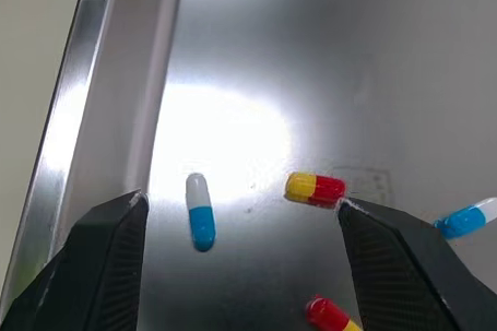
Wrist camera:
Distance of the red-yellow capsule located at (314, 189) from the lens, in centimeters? It's about 14.2 centimeters away.
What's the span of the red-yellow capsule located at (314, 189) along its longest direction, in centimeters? close to 2.0 centimeters
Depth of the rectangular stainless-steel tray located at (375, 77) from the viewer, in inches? Looks like 6.4 inches.
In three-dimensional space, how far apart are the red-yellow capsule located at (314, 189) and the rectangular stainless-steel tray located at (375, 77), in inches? Around 2.2 inches.
